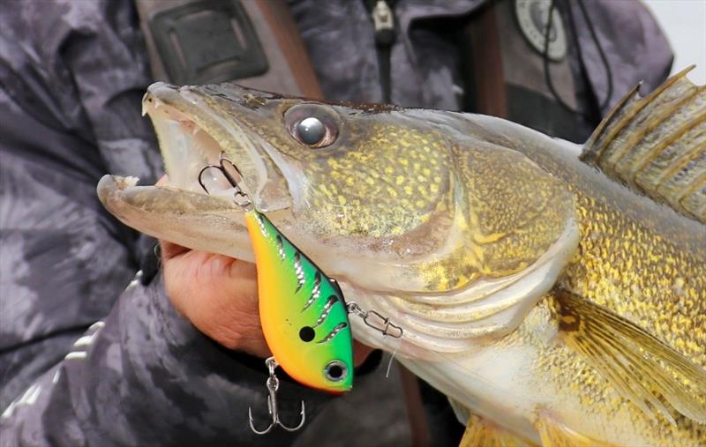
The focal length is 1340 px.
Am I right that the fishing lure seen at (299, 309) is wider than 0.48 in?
Yes
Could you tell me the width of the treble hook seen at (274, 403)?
0.8 in
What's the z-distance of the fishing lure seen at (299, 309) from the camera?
17.9 in
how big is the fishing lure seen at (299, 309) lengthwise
3.5 in
